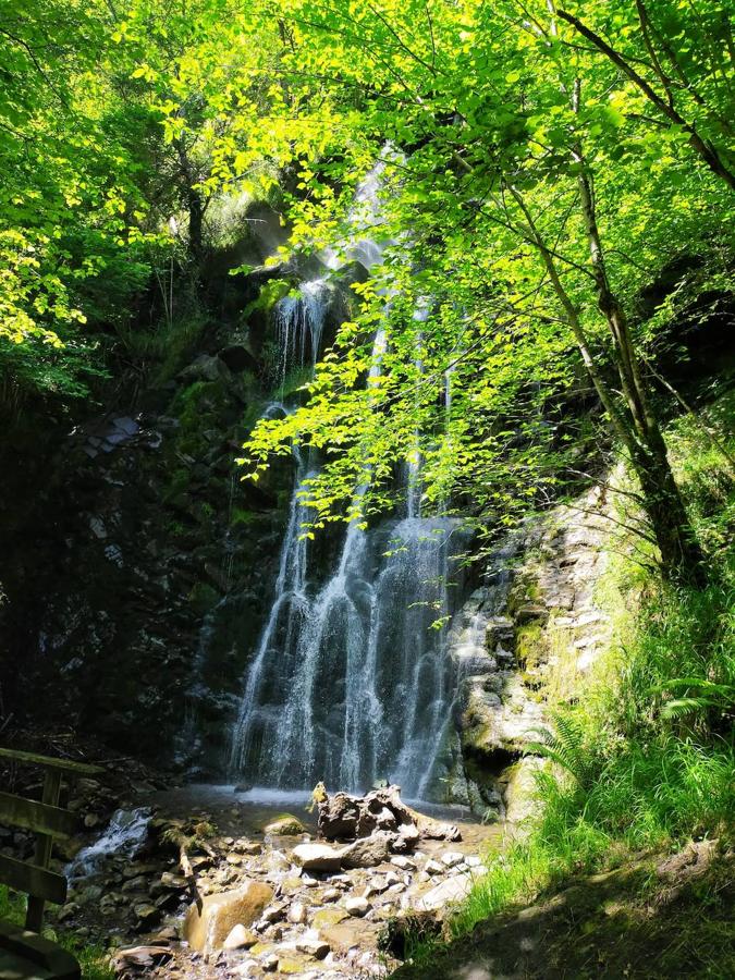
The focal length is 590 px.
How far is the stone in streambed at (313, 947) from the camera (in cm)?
484.0
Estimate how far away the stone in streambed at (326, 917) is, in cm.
531.2
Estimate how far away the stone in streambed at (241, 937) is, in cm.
509.4
